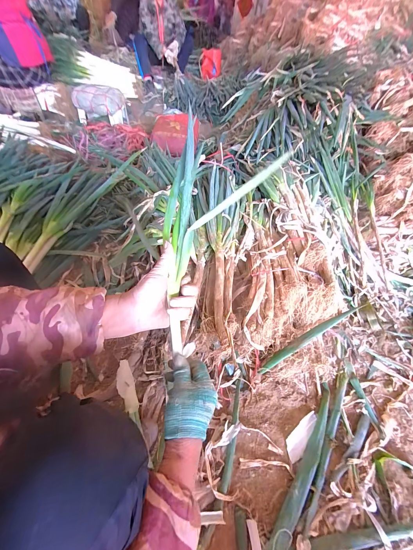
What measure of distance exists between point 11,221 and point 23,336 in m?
0.737

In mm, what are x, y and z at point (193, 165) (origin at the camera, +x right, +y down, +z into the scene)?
(-28, -241, 488)

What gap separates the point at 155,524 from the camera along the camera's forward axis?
0.805 ft

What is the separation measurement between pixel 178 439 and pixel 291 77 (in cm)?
170.8

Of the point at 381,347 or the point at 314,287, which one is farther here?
the point at 381,347

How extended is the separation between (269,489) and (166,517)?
509mm

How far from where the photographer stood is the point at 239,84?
84.76 inches

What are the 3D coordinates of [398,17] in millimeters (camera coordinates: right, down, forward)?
(1361, -1830, 1580)

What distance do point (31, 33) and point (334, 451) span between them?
2358 millimetres

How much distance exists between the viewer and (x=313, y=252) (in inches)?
30.89

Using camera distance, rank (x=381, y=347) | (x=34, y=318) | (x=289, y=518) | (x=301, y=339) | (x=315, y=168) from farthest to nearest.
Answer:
(x=315, y=168), (x=381, y=347), (x=301, y=339), (x=289, y=518), (x=34, y=318)

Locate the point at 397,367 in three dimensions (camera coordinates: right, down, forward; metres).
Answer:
(0.715, 0.348, 0.835)

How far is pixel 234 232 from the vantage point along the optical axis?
0.855 metres

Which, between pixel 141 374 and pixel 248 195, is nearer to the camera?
pixel 141 374

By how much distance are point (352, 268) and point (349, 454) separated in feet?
2.405

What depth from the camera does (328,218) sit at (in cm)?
94.6

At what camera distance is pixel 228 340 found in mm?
623

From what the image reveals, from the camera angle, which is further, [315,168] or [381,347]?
[315,168]

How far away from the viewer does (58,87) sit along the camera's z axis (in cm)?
149.1

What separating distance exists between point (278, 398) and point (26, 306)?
0.750 meters

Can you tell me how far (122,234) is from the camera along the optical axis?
1011 mm

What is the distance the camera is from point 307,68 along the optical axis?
118.2 cm

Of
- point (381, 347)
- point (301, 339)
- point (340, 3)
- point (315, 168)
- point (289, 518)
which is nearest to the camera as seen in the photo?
point (289, 518)
